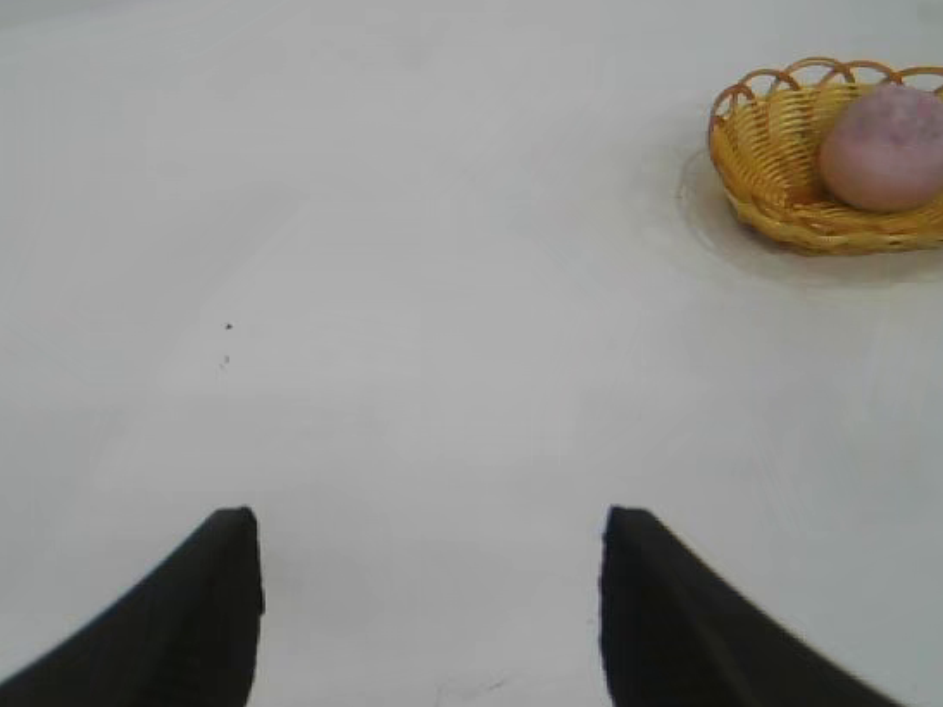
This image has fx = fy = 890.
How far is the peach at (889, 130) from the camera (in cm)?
40.3
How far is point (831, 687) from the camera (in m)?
0.078
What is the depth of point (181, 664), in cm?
9.1
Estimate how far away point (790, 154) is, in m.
0.446
